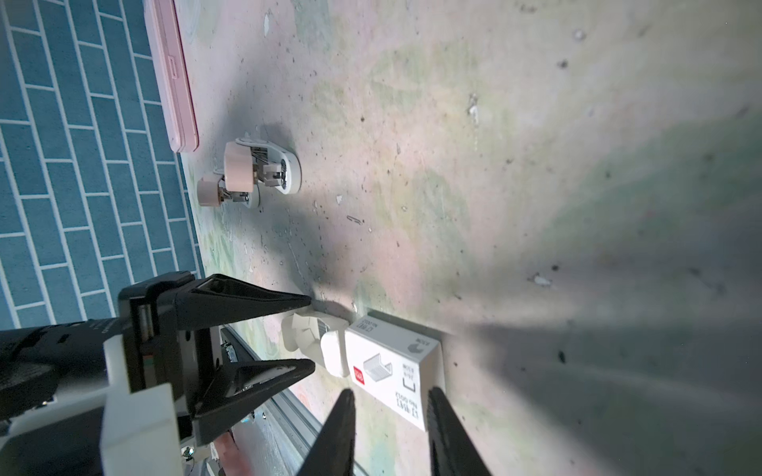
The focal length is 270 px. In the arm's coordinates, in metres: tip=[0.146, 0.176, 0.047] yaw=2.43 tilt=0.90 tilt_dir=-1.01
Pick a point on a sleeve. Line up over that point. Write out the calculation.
Sleeve: at (392, 371)
Going straight down, the gripper lands at: (432, 370)
Gap right in the image ≈ -0.018 m
Gap up in the image ≈ -0.008 m
Image right, in the arm's axes = (cos(yaw), sin(yaw)) = (cos(2.43), sin(2.43)) = (-0.757, 0.653)
Image up, in the arm's axes = (-sin(yaw), cos(yaw)) = (-0.653, -0.757)
Move = gap right × image right + gap up × image up = -0.018 × (-0.757, 0.653) + (-0.008) × (-0.653, -0.757) = (0.019, -0.006) m
New position = tip + move = (0.146, 0.176) + (0.019, -0.006) = (0.165, 0.170) m
Distance to move = √(0.019² + (-0.006)²) = 0.01992 m
Lined up already (within 0.02 m)? 0.01992 < 0.02, so yes
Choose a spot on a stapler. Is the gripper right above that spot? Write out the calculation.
Stapler: at (260, 173)
Going straight down, the gripper lands at: (432, 370)
Gap right in the image ≈ -0.138 m
Gap up in the image ≈ 0.075 m
Image right, in the arm's axes = (cos(yaw), sin(yaw)) = (cos(2.43), sin(2.43)) = (-0.757, 0.653)
Image up, in the arm's axes = (-sin(yaw), cos(yaw)) = (-0.653, -0.757)
Move = gap right × image right + gap up × image up = -0.138 × (-0.757, 0.653) + 0.075 × (-0.653, -0.757) = (0.055, -0.147) m
New position = tip + move = (0.146, 0.176) + (0.055, -0.147) = (0.201, 0.029) m
Distance to move = √(0.055² + (-0.147)²) = 0.157 m
Lined up (within 0.02 m)? 0.157 ≥ 0.02, so no
